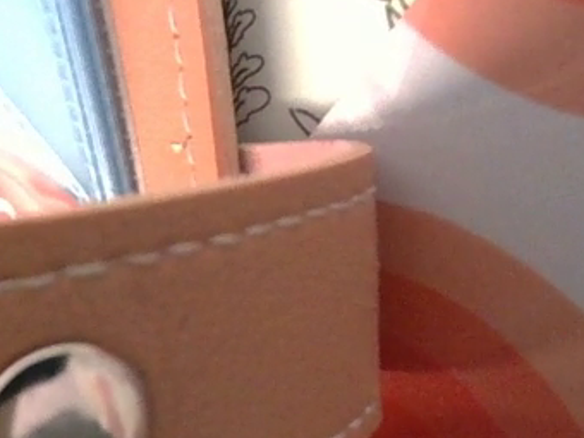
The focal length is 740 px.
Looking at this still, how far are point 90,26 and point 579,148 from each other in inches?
1.70

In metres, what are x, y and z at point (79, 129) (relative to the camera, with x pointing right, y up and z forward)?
(-0.022, 0.009, 0.074)

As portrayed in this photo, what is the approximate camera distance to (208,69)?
67 millimetres

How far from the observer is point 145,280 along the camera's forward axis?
0.044m

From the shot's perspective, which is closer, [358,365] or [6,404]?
[6,404]

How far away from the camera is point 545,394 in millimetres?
61

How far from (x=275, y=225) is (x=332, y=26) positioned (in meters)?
0.022

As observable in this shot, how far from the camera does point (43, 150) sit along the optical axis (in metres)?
0.078

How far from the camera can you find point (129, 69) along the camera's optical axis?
0.230ft

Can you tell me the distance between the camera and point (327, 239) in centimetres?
5.5

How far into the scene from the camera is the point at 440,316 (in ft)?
0.214

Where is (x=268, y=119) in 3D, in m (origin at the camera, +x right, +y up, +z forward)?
(-0.003, 0.009, 0.072)

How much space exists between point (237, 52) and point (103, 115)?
1.4 centimetres

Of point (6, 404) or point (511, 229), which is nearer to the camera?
point (6, 404)

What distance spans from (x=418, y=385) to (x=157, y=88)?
0.036 meters

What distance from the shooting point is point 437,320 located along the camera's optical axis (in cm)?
6.6

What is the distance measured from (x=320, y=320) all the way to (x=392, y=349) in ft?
0.052

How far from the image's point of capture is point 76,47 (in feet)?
0.234

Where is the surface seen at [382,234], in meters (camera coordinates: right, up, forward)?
(0.007, -0.002, 0.067)

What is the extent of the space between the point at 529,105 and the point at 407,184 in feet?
0.037
